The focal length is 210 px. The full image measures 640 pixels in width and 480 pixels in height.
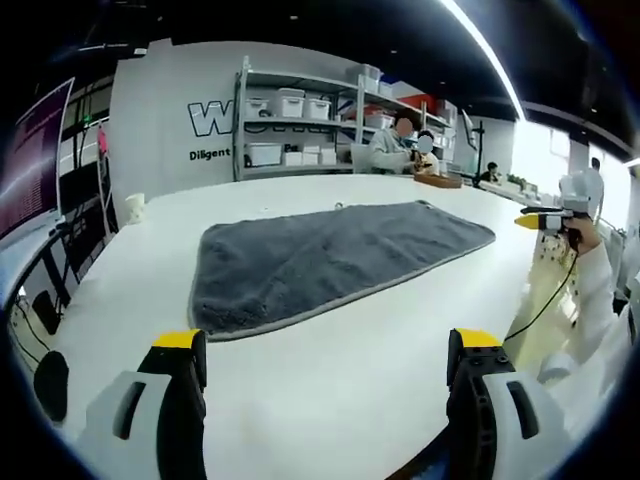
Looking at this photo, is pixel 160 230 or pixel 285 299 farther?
pixel 160 230

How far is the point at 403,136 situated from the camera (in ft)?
5.113

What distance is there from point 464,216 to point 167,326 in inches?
32.50

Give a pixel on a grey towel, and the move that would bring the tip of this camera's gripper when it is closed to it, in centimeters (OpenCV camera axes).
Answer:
(320,258), offset (-0.3, -2.2, 20.2)

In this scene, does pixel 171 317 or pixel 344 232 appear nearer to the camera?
pixel 171 317

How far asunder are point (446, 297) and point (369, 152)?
5.308ft

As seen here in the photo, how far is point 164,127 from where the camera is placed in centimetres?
170.0

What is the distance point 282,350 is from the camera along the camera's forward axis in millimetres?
177

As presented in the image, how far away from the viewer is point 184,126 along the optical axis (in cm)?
186.4

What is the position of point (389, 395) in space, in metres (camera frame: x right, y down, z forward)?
(0.054, 0.127, 0.133)

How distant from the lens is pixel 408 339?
0.189 meters

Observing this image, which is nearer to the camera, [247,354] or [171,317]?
[247,354]

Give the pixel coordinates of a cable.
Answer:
[547, 304]

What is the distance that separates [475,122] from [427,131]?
4472 millimetres

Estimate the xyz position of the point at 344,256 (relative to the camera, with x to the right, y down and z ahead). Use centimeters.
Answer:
(3.3, 2.6, 33.4)

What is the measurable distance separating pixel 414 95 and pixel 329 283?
16.834 ft

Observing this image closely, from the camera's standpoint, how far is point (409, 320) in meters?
0.215

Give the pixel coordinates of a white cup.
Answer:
[134, 207]

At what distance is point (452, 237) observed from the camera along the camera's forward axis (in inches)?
16.98

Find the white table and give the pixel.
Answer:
(330, 370)

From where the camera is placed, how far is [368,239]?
39.6cm
